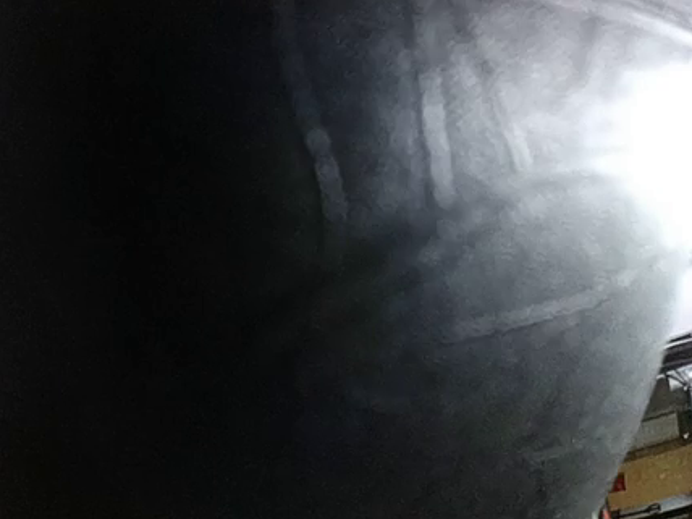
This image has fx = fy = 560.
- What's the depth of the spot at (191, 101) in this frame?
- Somewhere near 1.7 inches.
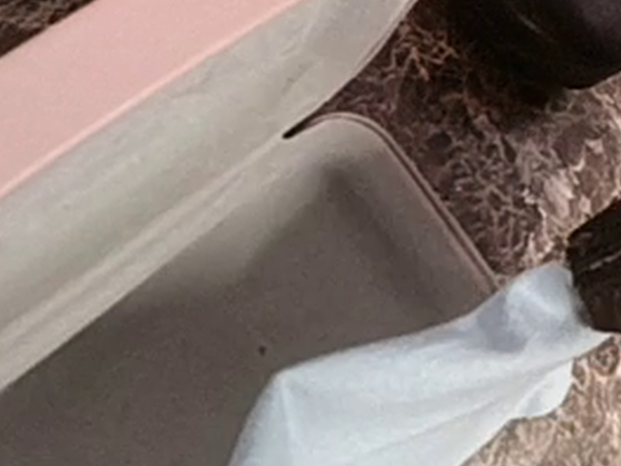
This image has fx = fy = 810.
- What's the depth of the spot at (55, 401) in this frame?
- Somewhere near 5.9 inches.
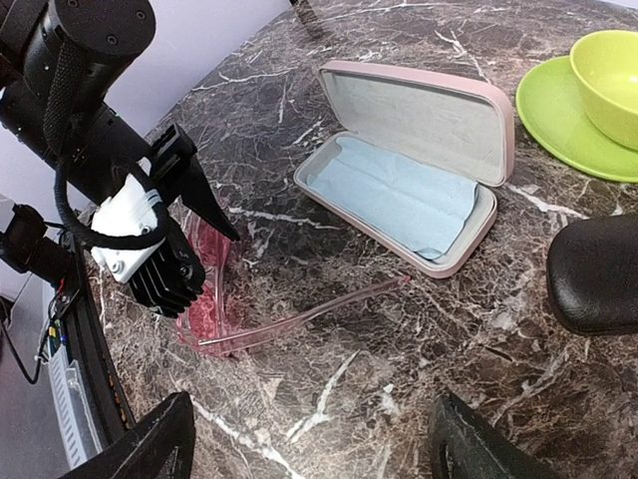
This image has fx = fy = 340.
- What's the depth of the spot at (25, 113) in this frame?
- Somewhere near 5.5 inches.
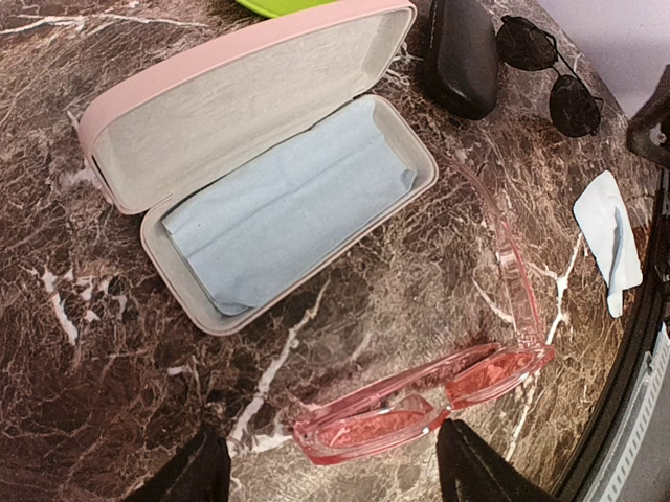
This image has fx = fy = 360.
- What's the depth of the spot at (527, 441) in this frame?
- Somewhere near 7.9 inches.
